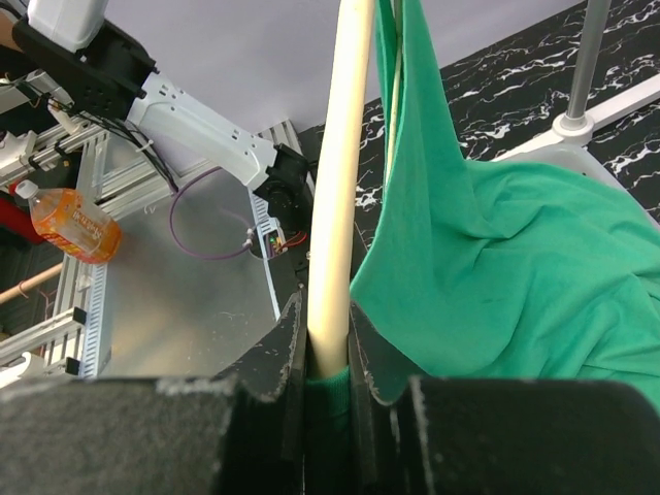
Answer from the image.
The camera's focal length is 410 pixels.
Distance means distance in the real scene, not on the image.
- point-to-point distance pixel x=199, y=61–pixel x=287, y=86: 180 mm.
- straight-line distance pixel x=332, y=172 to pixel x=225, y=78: 797 mm.
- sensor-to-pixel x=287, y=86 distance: 852 mm.
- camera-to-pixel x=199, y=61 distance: 770 mm.
